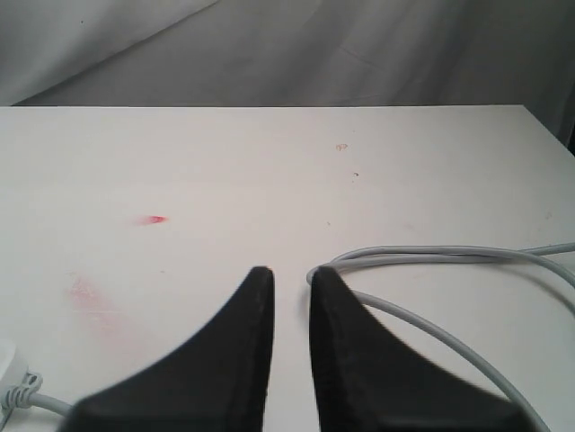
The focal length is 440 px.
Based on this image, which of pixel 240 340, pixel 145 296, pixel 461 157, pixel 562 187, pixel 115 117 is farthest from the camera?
pixel 115 117

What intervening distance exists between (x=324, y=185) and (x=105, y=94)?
68.2 centimetres

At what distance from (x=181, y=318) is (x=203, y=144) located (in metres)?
0.29

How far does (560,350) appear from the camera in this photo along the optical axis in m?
0.31

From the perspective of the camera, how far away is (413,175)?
50.8 cm

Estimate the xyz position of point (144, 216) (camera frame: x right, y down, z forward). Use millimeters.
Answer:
(-143, 19, 445)

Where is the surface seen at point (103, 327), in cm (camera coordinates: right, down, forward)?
(-13.5, 9.6, 32.9)

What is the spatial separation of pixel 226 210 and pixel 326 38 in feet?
1.89

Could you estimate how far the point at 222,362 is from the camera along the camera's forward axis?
0.228ft

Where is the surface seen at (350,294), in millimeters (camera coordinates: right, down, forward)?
(14, 22, 99)

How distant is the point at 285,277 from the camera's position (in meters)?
0.37

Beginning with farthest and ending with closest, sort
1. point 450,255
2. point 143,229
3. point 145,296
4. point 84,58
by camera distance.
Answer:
point 84,58, point 143,229, point 450,255, point 145,296

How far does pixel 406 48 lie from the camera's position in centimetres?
90.9

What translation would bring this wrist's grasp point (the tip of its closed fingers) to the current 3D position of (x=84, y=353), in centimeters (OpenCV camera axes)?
(-14.2, 7.4, 19.0)

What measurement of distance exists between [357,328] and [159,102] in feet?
3.19

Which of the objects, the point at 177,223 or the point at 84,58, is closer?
the point at 177,223

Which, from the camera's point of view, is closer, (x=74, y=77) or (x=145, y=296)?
(x=145, y=296)

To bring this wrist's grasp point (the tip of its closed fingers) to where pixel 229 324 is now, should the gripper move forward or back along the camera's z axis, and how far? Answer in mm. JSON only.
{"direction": "back", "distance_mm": 36}

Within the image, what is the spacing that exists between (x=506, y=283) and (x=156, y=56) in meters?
0.80

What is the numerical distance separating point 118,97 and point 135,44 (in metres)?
0.13

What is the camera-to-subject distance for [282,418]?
27.1cm

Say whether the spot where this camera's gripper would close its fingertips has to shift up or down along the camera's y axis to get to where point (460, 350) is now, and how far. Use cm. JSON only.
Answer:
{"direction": "down", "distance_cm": 7.1}

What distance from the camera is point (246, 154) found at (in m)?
0.56

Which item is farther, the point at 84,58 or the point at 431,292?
the point at 84,58

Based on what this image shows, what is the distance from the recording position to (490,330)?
32.8cm

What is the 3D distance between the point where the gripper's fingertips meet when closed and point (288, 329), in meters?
0.22

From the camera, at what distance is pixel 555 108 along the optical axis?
956 mm
